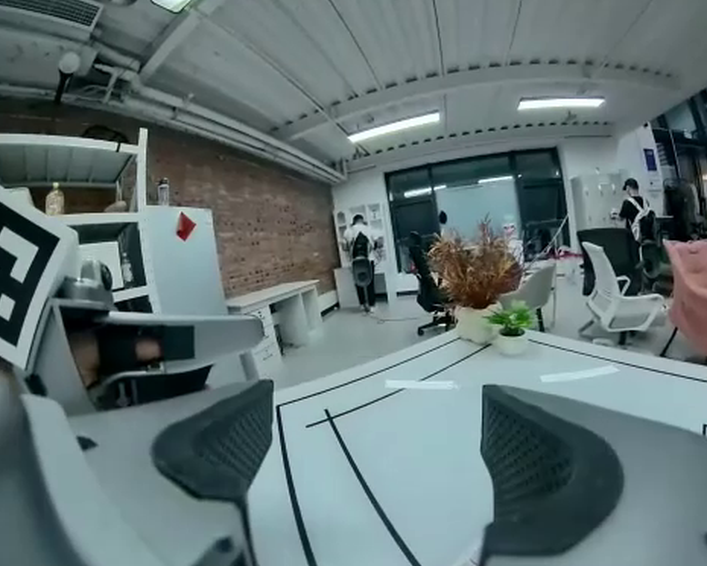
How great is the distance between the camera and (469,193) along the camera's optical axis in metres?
3.585

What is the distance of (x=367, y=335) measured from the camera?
273.3 centimetres

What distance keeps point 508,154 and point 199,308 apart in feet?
15.718

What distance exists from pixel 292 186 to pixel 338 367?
2.801 metres

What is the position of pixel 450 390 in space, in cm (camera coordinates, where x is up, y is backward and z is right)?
(-17.3, -33.0, 15.3)

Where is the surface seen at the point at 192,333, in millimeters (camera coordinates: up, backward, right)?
(-29, -116, -91)

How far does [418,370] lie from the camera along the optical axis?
1.345ft

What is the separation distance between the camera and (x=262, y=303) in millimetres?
2037

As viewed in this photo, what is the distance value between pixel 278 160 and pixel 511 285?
3405mm

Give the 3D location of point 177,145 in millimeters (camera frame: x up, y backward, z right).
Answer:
(1310, -1748, -1743)

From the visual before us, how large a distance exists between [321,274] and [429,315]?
198.3 centimetres

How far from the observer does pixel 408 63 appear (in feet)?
5.603

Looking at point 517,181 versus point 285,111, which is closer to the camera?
point 285,111

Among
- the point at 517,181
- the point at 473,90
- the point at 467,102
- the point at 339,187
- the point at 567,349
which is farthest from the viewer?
the point at 339,187

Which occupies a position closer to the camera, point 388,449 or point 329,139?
point 388,449

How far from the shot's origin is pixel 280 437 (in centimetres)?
28.9

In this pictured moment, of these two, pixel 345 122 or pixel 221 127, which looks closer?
pixel 221 127

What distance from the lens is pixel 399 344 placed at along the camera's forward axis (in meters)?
2.322

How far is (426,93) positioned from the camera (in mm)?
1972

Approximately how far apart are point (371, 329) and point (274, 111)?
296.9cm

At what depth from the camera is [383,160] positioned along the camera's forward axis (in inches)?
155.43

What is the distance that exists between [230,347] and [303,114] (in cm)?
327.9

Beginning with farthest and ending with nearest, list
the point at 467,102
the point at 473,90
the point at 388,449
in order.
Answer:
1. the point at 467,102
2. the point at 473,90
3. the point at 388,449
